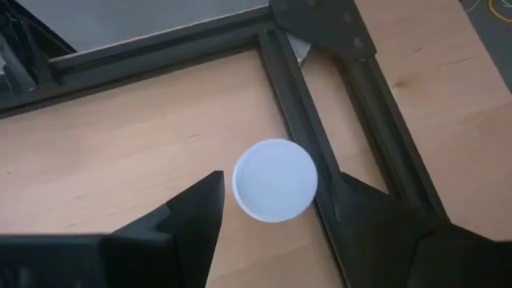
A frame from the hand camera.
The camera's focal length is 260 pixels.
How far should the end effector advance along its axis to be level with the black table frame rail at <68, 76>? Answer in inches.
3.2 inches

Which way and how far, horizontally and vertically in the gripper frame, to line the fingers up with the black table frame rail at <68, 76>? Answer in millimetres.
Left 137 millimetres / up 37 millimetres

